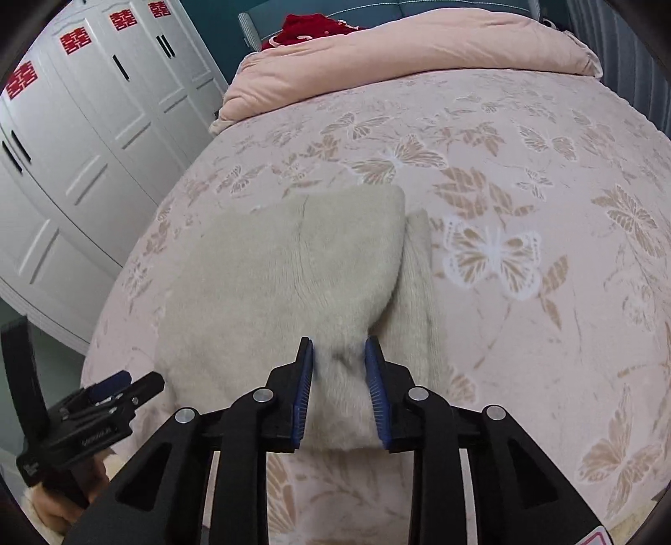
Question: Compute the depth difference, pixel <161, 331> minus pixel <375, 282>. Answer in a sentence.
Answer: Pixel <161, 331> sits 38 mm further back.

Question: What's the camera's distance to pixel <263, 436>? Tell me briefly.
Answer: Depth: 65 mm.

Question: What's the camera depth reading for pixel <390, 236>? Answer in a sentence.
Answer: Its depth is about 188 mm.

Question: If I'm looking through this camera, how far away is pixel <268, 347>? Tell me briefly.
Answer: 171 mm or so.

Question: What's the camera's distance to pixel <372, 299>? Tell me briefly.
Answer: 168 mm.

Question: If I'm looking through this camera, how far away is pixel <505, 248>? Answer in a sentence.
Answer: It's roughly 220 mm from the lens.

